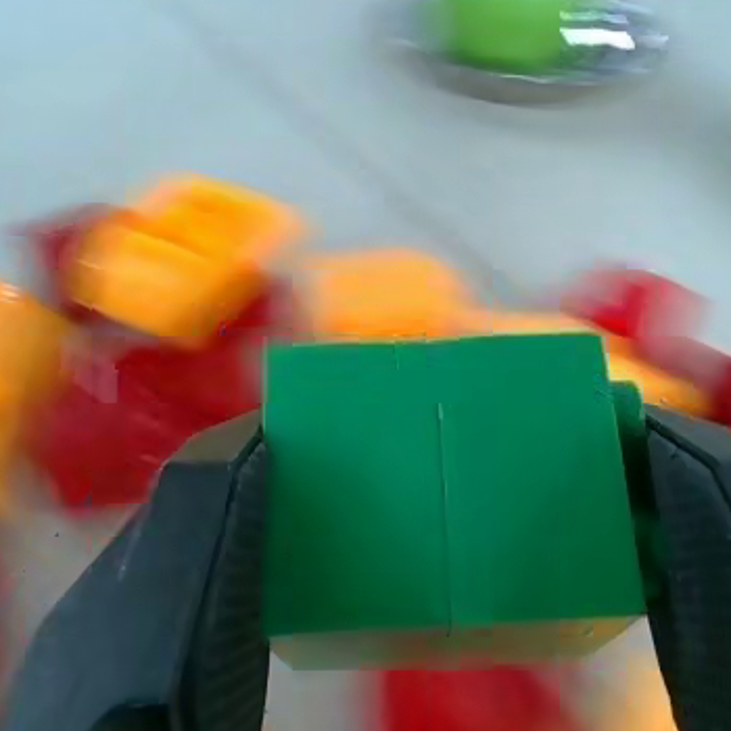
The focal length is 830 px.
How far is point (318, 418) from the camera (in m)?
0.090
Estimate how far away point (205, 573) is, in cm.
6.5
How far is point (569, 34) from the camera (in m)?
0.428
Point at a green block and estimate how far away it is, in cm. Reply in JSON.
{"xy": [447, 487], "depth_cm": 8.6}
